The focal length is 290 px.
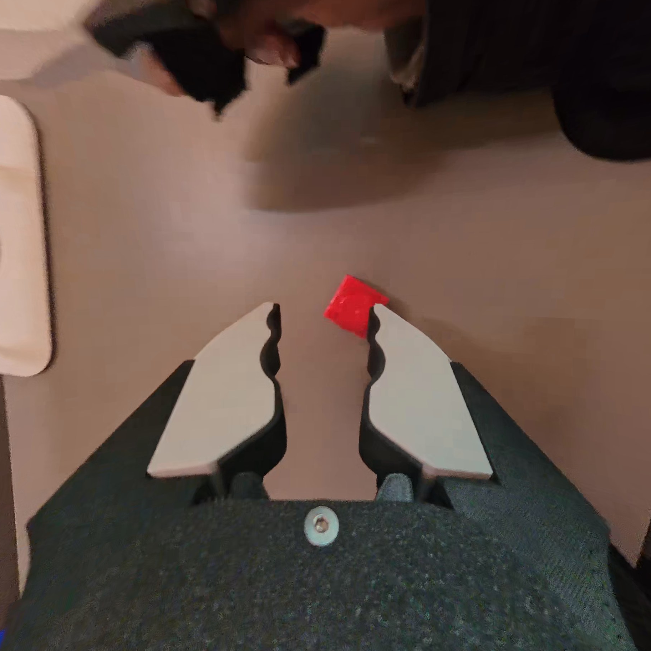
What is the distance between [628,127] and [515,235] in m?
0.08

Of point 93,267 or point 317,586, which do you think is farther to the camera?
point 93,267

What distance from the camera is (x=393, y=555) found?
0.04m

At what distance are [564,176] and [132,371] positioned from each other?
0.36m

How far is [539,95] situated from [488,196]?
65 millimetres

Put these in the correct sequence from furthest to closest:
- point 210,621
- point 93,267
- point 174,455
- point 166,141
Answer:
1. point 93,267
2. point 166,141
3. point 174,455
4. point 210,621

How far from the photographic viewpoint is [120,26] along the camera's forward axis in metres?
0.09

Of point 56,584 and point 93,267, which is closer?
point 56,584

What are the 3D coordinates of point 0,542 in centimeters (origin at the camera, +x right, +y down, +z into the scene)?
(-33.6, 22.4, 29.5)

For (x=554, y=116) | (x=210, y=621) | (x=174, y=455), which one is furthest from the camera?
(x=554, y=116)

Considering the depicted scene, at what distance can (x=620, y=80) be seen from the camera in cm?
15.9

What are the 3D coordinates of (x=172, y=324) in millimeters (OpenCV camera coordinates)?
(-128, -1, 240)

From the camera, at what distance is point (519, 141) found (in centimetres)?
19.2

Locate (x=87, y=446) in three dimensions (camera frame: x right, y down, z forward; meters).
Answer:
(-0.222, 0.113, 0.267)

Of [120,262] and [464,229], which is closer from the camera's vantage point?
[464,229]

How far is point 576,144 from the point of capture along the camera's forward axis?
18.6 centimetres

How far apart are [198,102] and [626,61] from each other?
25.7cm

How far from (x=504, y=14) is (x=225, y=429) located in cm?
19.8

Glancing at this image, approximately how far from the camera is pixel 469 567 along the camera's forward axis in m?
0.04

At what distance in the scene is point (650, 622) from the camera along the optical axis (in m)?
0.21

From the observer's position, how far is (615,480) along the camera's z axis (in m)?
0.22

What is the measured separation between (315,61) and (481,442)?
20.2 cm

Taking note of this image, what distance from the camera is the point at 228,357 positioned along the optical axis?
0.302 ft
